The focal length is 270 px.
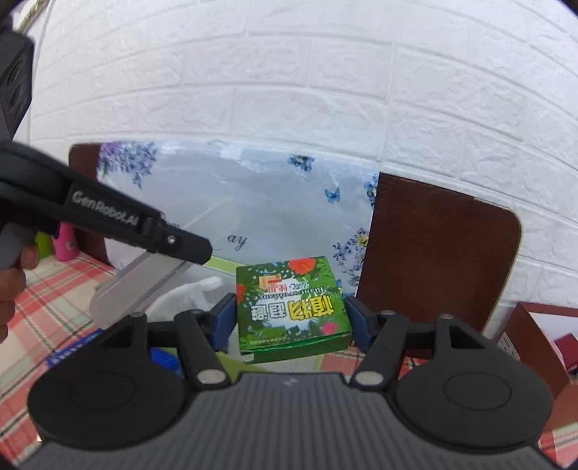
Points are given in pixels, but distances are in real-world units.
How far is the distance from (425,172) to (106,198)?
0.322m

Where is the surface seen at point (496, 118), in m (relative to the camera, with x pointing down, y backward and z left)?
(-0.146, -0.242, -0.263)

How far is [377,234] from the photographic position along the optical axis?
312mm

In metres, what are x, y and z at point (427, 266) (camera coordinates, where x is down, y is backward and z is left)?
(0.042, -0.305, -0.173)

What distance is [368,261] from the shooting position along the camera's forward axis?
0.325 m

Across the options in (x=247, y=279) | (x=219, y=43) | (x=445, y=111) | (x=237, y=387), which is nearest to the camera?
(x=237, y=387)

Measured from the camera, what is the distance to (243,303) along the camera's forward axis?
13.1 centimetres

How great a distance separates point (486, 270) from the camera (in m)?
0.282

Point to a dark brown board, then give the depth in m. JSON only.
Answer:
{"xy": [441, 260], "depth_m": 0.298}

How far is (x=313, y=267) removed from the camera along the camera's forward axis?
0.494ft

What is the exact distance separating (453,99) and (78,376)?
385 millimetres

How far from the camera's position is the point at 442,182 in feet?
0.955

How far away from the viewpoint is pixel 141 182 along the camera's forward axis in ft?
1.271

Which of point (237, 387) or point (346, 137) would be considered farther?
point (346, 137)

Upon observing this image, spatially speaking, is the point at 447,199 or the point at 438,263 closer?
the point at 447,199

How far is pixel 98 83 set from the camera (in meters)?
0.387

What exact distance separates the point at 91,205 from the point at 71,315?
0.390 m

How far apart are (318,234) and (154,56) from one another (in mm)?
402

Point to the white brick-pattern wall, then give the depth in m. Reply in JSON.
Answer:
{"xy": [325, 90], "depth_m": 0.298}
